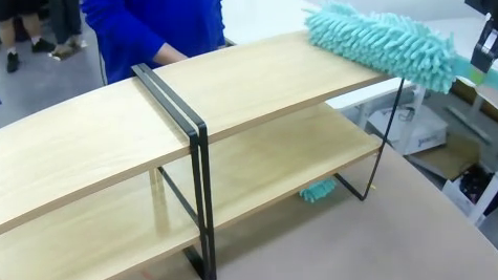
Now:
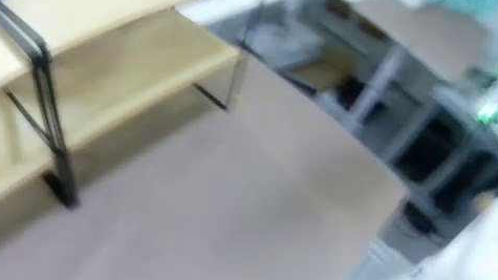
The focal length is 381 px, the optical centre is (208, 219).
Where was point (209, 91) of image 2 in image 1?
[347, 181]
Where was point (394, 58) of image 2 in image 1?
out of view
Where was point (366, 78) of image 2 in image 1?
[491, 166]
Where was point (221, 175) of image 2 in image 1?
[355, 266]
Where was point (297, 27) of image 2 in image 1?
[422, 111]
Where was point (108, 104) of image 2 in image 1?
[254, 188]
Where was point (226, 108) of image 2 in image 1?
[363, 199]
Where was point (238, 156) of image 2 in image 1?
[372, 249]
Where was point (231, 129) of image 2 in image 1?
[367, 220]
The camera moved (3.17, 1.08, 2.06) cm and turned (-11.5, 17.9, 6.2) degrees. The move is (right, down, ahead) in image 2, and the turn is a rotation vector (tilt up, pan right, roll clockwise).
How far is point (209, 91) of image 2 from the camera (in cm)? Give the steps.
Match in image 1: (347, 181)
Lens distortion: too large to triangulate
Estimated depth: about 86.2 cm
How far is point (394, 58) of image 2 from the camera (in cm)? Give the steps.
Match in image 1: out of view, so can't triangulate
Estimated depth: about 153.0 cm
